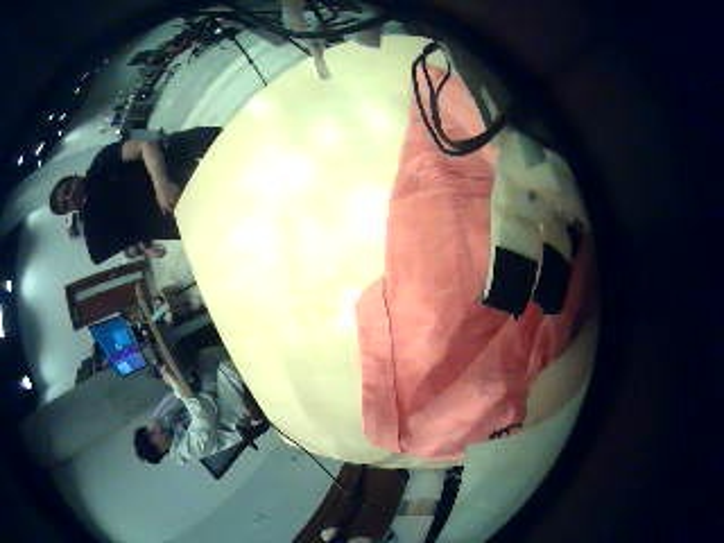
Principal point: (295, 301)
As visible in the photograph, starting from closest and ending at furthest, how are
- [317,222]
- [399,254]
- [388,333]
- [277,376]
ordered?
[399,254], [388,333], [317,222], [277,376]

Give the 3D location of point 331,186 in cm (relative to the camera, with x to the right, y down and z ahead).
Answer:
(3.8, -12.2, 15.7)

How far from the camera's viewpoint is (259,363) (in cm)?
34.4

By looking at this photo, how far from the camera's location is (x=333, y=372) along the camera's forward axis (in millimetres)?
241

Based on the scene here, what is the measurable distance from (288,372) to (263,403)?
0.200 m

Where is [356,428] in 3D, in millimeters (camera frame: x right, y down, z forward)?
(113, 240, 258)

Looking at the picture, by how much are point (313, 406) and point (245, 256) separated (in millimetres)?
302

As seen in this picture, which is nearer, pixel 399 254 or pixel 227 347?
pixel 399 254

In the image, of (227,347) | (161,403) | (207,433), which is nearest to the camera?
(227,347)

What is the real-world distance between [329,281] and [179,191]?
0.718m

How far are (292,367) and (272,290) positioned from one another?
0.467 ft

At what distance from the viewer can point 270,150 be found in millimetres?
173

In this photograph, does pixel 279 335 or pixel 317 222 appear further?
pixel 279 335

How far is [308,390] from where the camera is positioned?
28.7 cm

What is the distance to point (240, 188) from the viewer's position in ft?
0.717

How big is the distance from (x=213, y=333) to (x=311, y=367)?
1.792 meters

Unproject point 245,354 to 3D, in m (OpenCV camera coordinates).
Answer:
(-0.113, 0.120, 0.362)

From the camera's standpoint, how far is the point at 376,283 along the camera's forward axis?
15.3 cm

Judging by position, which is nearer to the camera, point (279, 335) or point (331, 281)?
point (331, 281)

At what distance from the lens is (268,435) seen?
5.769 ft

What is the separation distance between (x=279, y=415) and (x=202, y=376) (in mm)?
1092

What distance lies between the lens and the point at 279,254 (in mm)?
222

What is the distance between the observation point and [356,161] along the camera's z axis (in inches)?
5.23
